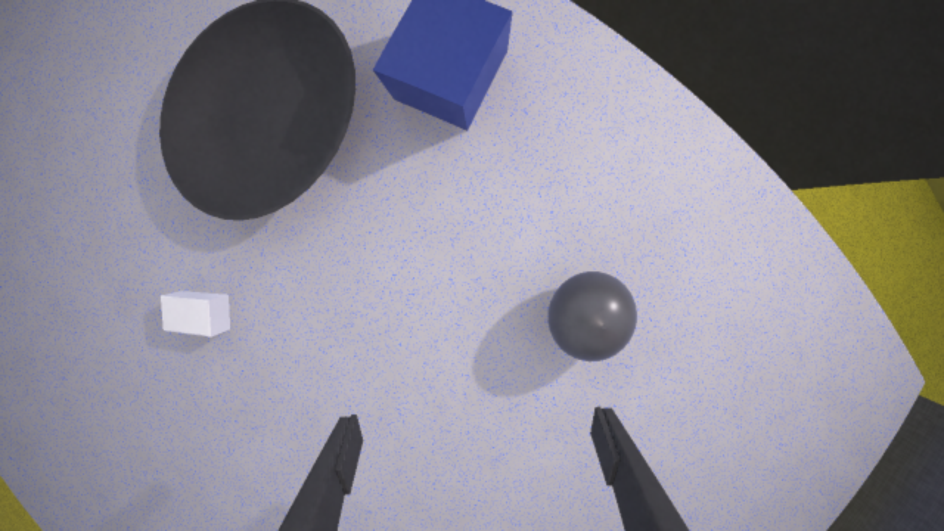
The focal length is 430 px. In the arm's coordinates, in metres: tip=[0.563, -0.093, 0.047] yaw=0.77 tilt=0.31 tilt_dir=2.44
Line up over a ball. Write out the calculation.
Ball: at (592, 316)
Spot straight below the gripper: (480, 333)
Offset right in the image: about 0.064 m
Offset up in the image: about 0.021 m
Image right, in the arm's axes = (cos(yaw), sin(yaw)) = (cos(0.77), sin(0.77)) = (0.718, 0.696)
Image up, in the arm's axes = (-sin(yaw), cos(yaw)) = (-0.696, 0.718)
Move = offset right * image right + offset up * image up = 0.064 * (0.718, 0.696) + 0.021 * (-0.696, 0.718) = (0.031, 0.060) m
Target = tip + move = (0.563, -0.093) + (0.031, 0.060) = (0.594, -0.033) m
Distance to move = sqrt(0.031^2 + 0.060^2) = 0.068 m
Already lined up (within 0.02 m)? 0.068 >= 0.02, so no
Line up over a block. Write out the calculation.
Block: at (446, 56)
Spot straight below the gripper: (480, 333)
Offset right in the image: about -0.012 m
Offset up in the image: about 0.168 m
Image right, in the arm's axes = (cos(yaw), sin(yaw)) = (cos(0.77), sin(0.77)) = (0.718, 0.696)
Image up, in the arm's axes = (-sin(yaw), cos(yaw)) = (-0.696, 0.718)
Move = offset right * image right + offset up * image up = -0.012 * (0.718, 0.696) + 0.168 * (-0.696, 0.718) = (-0.126, 0.112) m
Target = tip + move = (0.563, -0.093) + (-0.126, 0.112) = (0.437, 0.019) m
Distance to move = sqrt((-0.126)^2 + 0.112^2) = 0.169 m
Already lined up (within 0.02 m)? 0.169 >= 0.02, so no
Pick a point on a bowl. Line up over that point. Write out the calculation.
Bowl: at (257, 108)
Spot straight below the gripper: (480, 333)
Offset right in the image: about -0.160 m
Offset up in the image: about 0.169 m
Image right, in the arm's axes = (cos(yaw), sin(yaw)) = (cos(0.77), sin(0.77)) = (0.718, 0.696)
Image up, in the arm's axes = (-sin(yaw), cos(yaw)) = (-0.696, 0.718)
Move = offset right * image right + offset up * image up = -0.160 * (0.718, 0.696) + 0.169 * (-0.696, 0.718) = (-0.233, 0.010) m
Target = tip + move = (0.563, -0.093) + (-0.233, 0.010) = (0.330, -0.083) m
Distance to move = sqrt((-0.233)^2 + 0.010^2) = 0.233 m
Already lined up (within 0.02 m)? 0.233 >= 0.02, so no
